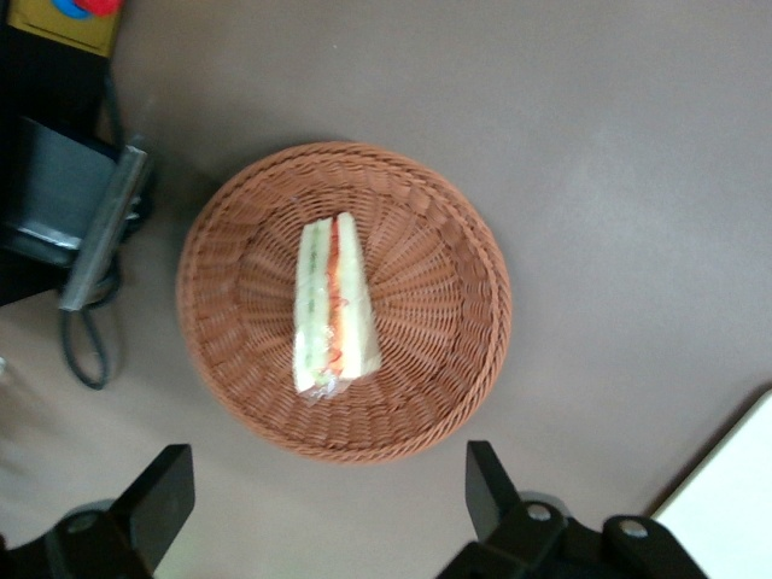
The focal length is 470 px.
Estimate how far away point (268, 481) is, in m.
0.53
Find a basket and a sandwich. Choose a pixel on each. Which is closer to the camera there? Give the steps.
Basket: pixel (465, 362), depth ≈ 43.1 cm
Sandwich: pixel (332, 308), depth ≈ 35.8 cm
Depths: 35.8 < 43.1
Answer: sandwich
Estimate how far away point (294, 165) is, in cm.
37.0
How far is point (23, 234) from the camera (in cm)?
39.7
